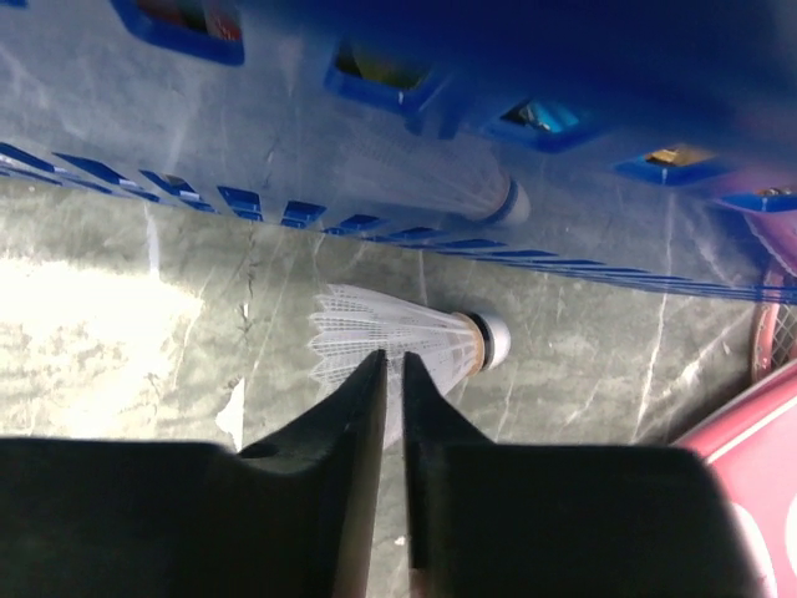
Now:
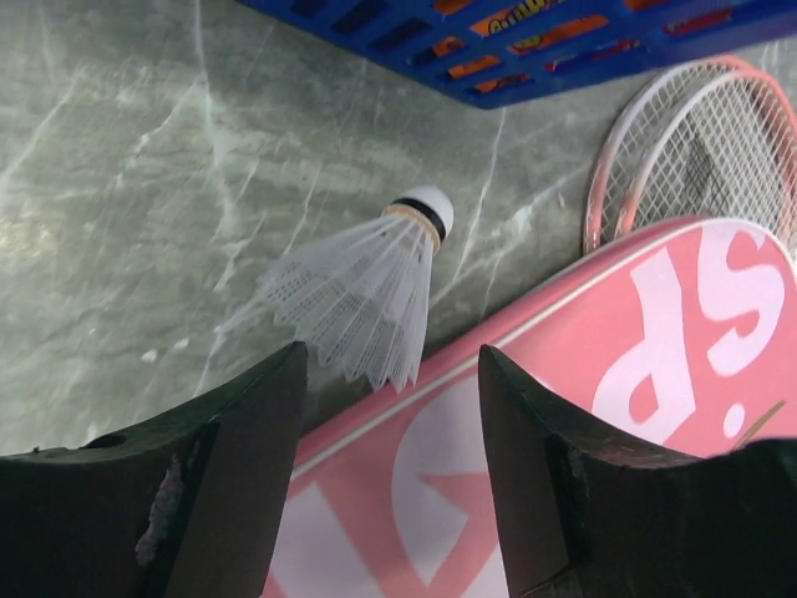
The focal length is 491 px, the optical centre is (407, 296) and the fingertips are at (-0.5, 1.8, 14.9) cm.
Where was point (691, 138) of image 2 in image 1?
out of view
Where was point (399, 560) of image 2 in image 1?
out of view
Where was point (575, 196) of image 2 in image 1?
[740, 342]
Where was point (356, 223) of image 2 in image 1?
[549, 407]
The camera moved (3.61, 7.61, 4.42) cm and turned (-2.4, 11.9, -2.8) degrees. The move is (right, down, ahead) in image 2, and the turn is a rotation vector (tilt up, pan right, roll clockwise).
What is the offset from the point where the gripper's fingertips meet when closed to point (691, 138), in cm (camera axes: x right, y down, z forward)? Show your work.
In image 1: out of view, so can't triangulate
Depth by eye ≈ 29.6 cm
Right of the camera ≈ 17.3 cm
Down from the camera ≈ -9.6 cm
From the fingertips = (right, down, depth) - fingertips = (17.3, -9.6, 29.6) - (-0.5, 1.8, 14.9) = (17.8, -11.4, 14.7) cm
If I closed now, would that point be between the fingertips? no
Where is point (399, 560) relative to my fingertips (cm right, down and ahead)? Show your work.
In image 1: out of view, so can't triangulate
Depth by eye ≈ 17.9 cm
Right of the camera = (x - centre x) · depth / focal length = (399 - 407) · 17.9 / 491 = -0.3 cm
Down from the camera = (y - centre y) · depth / focal length = (560 - 296) · 17.9 / 491 = 9.6 cm
From the fingertips = (right, down, depth) - fingertips = (-0.3, 9.6, 17.9) - (-0.5, 1.8, 14.9) = (0.2, 7.8, 3.0) cm
If I closed now, would that point be between the fingertips? no
